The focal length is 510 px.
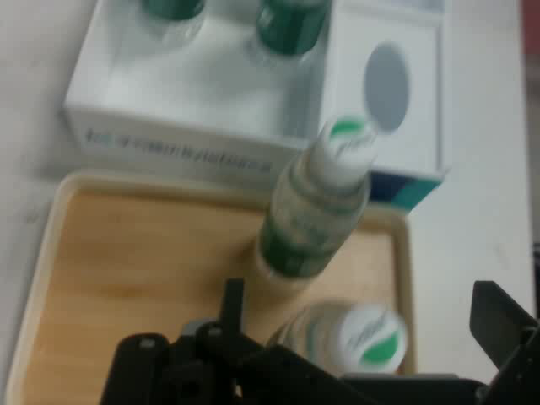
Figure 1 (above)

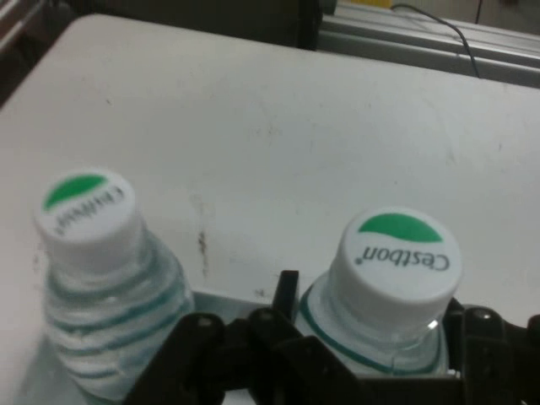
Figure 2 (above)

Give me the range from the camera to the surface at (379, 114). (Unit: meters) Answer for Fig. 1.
That's 0.434 m.
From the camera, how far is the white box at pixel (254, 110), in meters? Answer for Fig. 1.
The white box at pixel (254, 110) sits about 0.486 m away.
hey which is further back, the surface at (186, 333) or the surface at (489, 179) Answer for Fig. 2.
The surface at (489, 179) is further away.
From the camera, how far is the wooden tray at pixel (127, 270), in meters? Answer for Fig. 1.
The depth is 0.412 m.
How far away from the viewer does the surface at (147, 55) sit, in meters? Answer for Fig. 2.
Roughly 0.531 m from the viewpoint.
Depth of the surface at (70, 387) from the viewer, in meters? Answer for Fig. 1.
It's roughly 0.373 m from the lens.
